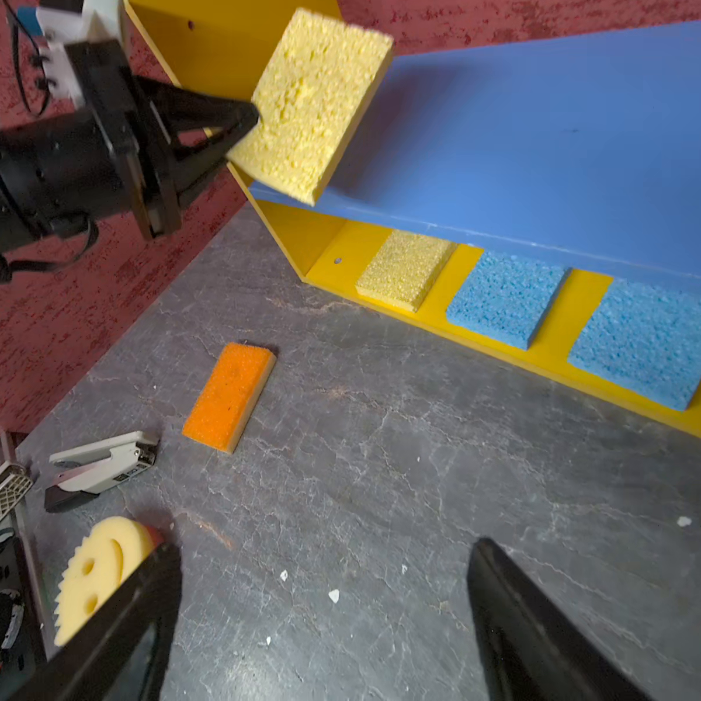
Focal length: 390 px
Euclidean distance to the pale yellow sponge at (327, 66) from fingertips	27.9 cm
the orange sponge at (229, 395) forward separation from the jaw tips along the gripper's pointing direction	30.6 cm
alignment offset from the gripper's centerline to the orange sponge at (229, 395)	left 10.1 cm, then down 15.7 cm
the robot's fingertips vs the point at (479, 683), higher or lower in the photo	higher
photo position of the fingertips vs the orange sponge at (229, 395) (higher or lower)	lower
